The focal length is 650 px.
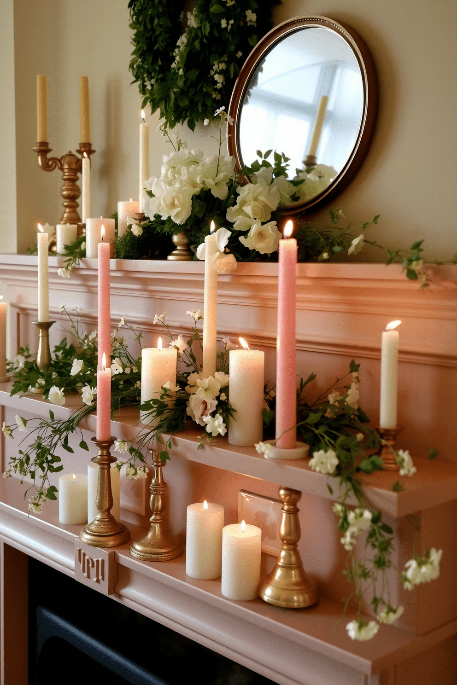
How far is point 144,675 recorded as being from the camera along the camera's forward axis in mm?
1171

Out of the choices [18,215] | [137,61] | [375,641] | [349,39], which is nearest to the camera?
[375,641]

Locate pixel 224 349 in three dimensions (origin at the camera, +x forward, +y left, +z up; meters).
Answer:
(1.15, 0.01, -0.01)

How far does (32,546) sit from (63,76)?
3.79 ft

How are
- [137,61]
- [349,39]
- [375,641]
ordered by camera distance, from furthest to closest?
[137,61] → [349,39] → [375,641]

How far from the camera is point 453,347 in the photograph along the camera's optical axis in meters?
0.86

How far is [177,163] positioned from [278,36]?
0.27 meters

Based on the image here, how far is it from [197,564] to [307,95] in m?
0.77

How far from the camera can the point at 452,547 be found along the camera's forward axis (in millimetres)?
885

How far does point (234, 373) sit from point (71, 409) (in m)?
0.39

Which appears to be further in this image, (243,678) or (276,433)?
(243,678)

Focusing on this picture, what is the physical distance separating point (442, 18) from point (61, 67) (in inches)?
42.4

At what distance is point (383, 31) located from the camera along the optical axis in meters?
0.98

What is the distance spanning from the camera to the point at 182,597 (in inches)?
41.2

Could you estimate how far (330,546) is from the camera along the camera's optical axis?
0.97m

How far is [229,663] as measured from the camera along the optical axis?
1105 millimetres

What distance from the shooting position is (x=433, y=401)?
896 millimetres

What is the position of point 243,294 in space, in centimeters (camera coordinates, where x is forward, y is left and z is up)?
(109, -2, 8)

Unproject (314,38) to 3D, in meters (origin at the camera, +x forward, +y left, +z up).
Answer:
(1.04, -0.14, 0.49)

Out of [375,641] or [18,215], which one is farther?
[18,215]

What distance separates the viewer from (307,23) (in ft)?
3.42

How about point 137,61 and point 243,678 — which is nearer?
point 243,678

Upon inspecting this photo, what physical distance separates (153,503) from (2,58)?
4.18 feet
